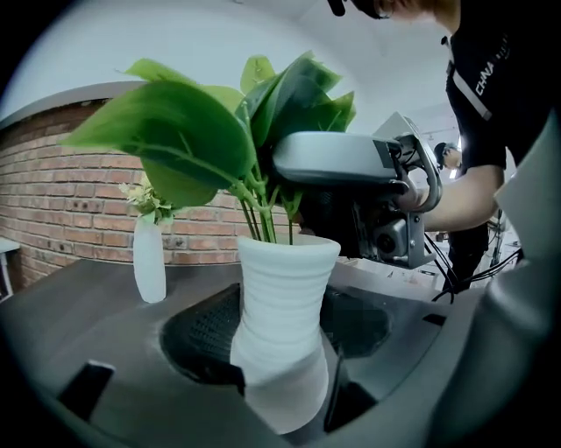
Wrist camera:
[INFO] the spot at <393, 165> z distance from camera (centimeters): 7.7
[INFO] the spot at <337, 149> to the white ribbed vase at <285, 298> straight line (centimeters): 8.6
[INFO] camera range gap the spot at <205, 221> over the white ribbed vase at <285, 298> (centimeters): 44.7
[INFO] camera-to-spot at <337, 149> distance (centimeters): 7.2
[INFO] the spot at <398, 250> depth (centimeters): 10.4
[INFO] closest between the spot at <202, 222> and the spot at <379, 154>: spot at <379, 154>
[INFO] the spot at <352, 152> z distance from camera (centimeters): 7.3
